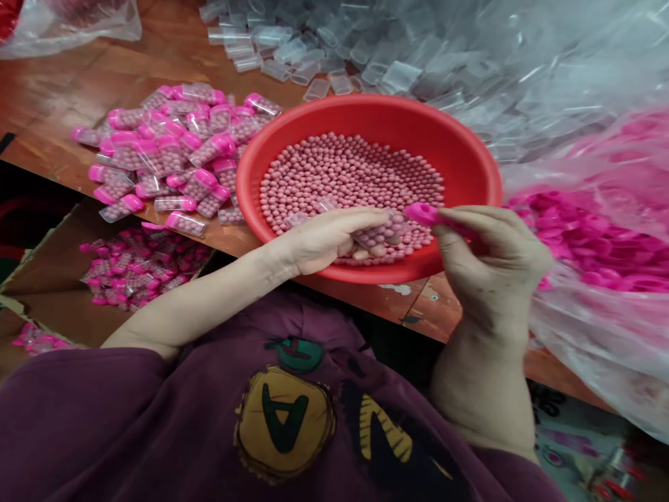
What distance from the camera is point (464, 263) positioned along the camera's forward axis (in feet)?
0.76

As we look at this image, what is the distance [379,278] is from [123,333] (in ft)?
1.00

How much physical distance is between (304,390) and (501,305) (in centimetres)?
19.6

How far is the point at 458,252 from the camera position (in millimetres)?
236

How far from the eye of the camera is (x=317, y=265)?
23.4 cm

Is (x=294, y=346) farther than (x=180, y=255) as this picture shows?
No

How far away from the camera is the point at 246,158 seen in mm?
259

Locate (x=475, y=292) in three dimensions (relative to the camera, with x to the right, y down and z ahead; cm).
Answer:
(11.7, 4.7, 23.3)

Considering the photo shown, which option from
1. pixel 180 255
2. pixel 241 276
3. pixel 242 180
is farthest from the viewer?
pixel 180 255

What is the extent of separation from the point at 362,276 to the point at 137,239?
721 millimetres

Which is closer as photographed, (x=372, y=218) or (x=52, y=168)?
(x=372, y=218)

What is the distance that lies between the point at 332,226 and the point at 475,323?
191 millimetres

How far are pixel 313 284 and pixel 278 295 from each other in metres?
0.07

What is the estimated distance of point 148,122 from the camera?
0.28 m

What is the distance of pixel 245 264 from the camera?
205 millimetres

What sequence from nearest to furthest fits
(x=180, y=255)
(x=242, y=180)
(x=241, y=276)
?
1. (x=241, y=276)
2. (x=242, y=180)
3. (x=180, y=255)

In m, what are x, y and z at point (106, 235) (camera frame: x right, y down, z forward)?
(-0.692, -0.063, 0.519)

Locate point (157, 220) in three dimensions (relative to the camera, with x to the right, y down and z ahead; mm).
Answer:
(-303, -70, 318)

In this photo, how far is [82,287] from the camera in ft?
1.68

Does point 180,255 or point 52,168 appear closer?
point 52,168

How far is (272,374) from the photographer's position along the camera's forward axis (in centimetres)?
19.8

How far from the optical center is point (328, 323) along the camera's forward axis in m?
0.37

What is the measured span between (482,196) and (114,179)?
561mm
